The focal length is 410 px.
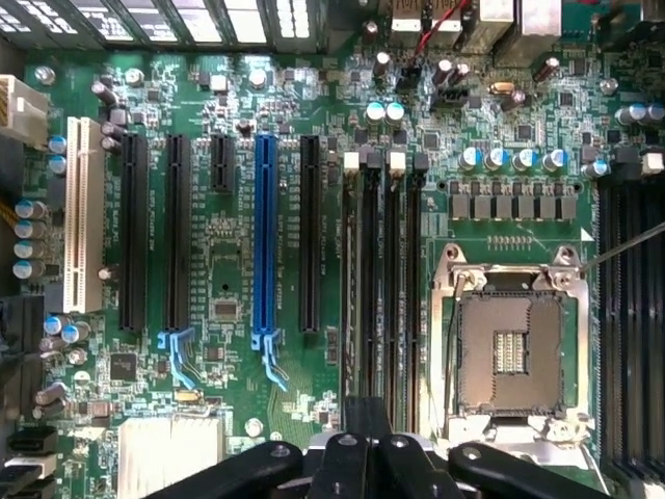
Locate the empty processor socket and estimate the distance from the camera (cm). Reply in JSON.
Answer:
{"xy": [512, 348], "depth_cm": 19.4}

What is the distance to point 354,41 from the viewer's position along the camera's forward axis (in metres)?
0.197

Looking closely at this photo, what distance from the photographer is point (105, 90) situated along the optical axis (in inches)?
7.25

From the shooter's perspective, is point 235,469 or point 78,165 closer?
point 235,469

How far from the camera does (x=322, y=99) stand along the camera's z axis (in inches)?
7.72

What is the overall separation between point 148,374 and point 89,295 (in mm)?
45

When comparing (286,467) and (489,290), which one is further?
(489,290)

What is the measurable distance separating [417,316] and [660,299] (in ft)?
0.391

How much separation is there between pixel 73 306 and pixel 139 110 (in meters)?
0.095

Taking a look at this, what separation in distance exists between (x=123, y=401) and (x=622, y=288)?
0.803 ft

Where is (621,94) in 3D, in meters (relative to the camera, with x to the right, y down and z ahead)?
(0.143, -0.079, 0.199)

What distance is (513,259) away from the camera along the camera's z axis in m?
0.196

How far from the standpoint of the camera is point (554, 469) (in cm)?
19.2

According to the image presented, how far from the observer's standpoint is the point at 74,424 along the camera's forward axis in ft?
0.622

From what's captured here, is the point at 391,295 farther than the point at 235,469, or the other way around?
the point at 391,295

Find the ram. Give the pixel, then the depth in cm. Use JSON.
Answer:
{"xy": [355, 301], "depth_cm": 19.2}

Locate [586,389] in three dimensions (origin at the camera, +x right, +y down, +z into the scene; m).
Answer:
(0.123, 0.065, 0.195)

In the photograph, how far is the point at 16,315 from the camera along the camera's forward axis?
174 mm

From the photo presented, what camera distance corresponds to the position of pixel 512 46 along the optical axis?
7.06 inches
